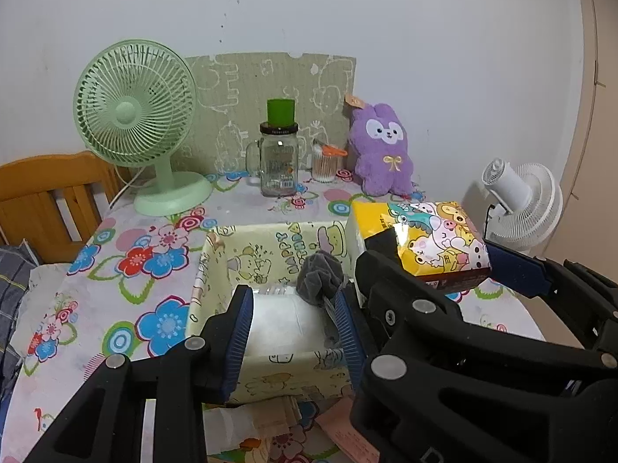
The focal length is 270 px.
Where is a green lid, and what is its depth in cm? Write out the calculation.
Position in the image: (280, 110)
Edges: (267, 112), (294, 112)
Span in the image = 294 − 267 = 27 px
Physical span ≈ 4.9 cm
Depth = focal length × physical span / span in the image = 270 × 4.9 / 27 = 49.0 cm
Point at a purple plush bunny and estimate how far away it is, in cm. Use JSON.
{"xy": [378, 137], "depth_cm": 53.8}
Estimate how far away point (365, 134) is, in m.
0.547
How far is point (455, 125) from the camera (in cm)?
64.4
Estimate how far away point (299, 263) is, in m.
0.303
